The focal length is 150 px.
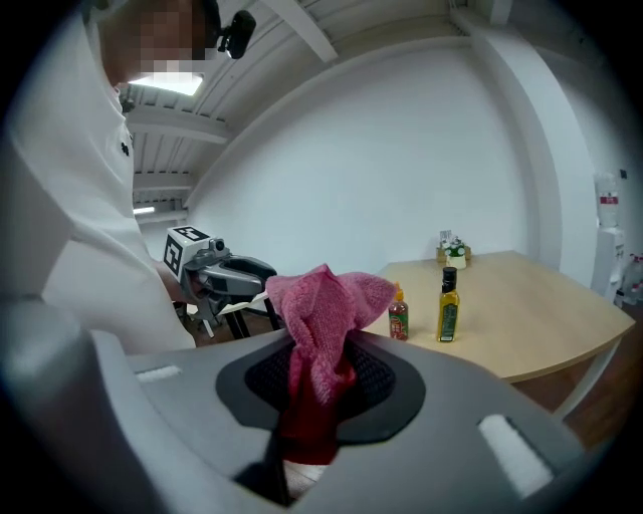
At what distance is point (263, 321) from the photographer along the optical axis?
2117 millimetres

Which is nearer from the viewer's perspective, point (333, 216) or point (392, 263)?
point (392, 263)

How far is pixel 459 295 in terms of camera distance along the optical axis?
473 millimetres

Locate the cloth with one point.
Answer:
[324,306]

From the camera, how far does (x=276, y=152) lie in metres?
1.455

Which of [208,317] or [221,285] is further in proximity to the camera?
[208,317]

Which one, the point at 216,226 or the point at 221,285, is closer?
the point at 221,285

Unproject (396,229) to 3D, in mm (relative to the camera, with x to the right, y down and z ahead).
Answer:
(560, -189, 1079)

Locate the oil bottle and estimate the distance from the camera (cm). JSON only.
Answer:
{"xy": [447, 304], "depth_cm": 29.6}

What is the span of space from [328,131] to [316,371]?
1.588m

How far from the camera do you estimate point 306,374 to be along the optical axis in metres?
0.073

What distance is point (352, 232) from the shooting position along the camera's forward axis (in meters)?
1.262

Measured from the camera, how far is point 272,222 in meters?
1.690

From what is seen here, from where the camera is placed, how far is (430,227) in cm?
95.2

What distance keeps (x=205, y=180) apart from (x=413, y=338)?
143.61 inches

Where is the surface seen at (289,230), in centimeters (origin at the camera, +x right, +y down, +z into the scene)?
(-35.2, -25.6, 159.0)

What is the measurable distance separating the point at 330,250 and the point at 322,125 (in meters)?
1.179

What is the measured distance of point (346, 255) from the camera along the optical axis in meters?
1.337

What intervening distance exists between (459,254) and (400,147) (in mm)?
852
